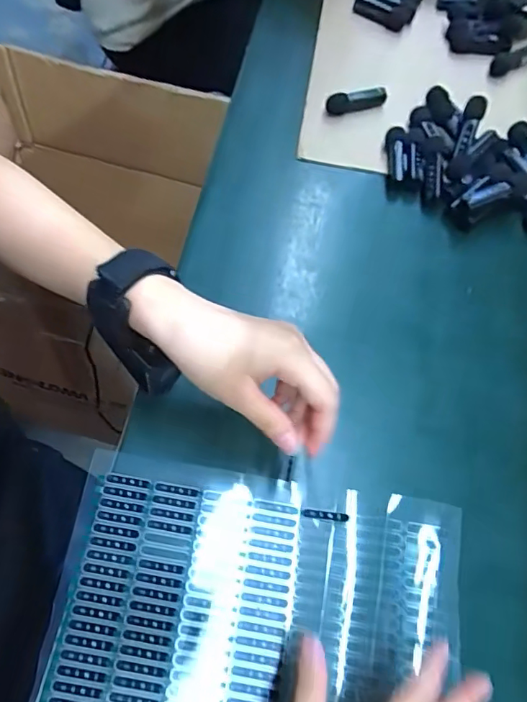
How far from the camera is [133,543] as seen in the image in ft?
1.076

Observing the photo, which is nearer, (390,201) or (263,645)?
(263,645)

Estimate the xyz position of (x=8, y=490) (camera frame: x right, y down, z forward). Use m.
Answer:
(-0.203, 0.113, 0.362)

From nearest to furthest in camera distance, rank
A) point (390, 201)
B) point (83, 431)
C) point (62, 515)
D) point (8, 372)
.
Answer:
1. point (62, 515)
2. point (390, 201)
3. point (8, 372)
4. point (83, 431)

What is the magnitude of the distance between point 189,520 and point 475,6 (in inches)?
25.71

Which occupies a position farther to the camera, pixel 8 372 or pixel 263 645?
pixel 8 372

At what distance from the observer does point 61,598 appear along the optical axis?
307 mm

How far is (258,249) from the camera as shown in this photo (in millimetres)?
470

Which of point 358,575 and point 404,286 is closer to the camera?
point 358,575

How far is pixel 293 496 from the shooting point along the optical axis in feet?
1.172

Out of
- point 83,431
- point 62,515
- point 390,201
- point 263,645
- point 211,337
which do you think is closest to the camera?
point 211,337

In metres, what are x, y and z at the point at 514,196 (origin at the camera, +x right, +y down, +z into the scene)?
(0.222, -0.134, 0.490)

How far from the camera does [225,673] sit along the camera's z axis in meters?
0.353

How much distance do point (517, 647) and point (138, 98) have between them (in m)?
0.727

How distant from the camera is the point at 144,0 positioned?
78.9cm

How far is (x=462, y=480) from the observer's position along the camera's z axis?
0.373 meters

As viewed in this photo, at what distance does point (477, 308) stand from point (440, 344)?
5.1 centimetres

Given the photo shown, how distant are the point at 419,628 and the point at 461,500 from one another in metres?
0.094

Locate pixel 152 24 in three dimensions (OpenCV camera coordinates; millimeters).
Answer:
(-182, -503, 807)

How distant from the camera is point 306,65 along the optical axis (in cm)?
60.3

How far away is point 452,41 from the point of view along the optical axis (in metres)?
0.623

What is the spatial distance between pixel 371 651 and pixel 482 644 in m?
0.072

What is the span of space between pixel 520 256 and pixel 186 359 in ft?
1.171
